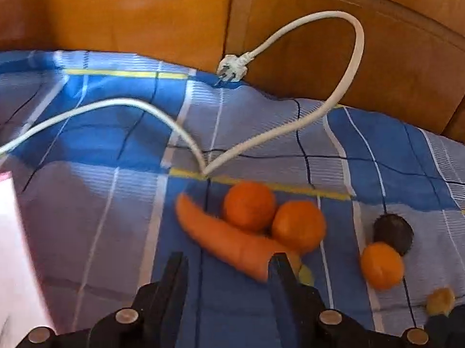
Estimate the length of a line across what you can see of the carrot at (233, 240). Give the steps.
True size: about 2.4 cm
Opposite edges: (223, 260), (240, 229)
Size in the image = sqrt((240 - 223)^2 + (260 - 229)^2) = 35 px
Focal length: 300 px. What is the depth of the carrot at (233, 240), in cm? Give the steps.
Distance = focal length * true size / size in the image = 300 * 2.4 / 35 = 20.6 cm
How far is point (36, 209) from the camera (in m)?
0.198
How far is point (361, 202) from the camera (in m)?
0.256
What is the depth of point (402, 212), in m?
0.254
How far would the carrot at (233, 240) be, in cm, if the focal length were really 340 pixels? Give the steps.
Distance = focal length * true size / size in the image = 340 * 2.4 / 35 = 23.3 cm
